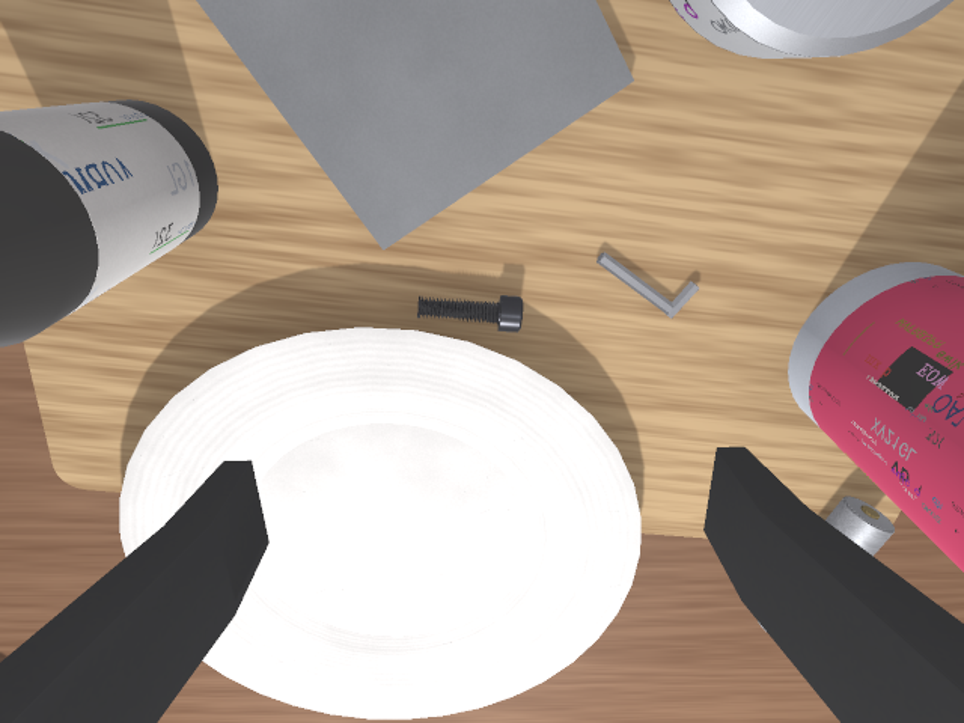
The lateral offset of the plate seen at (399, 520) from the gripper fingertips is 3.3cm to the left.
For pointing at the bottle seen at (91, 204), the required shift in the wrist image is up.
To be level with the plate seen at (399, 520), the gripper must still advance 12.1cm.
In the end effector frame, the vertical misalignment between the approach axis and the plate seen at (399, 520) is 10.1cm down.
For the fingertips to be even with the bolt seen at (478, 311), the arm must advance 11.2cm.
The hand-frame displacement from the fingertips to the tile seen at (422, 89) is 1.7cm to the left, 6.1cm up and 11.1cm forward.
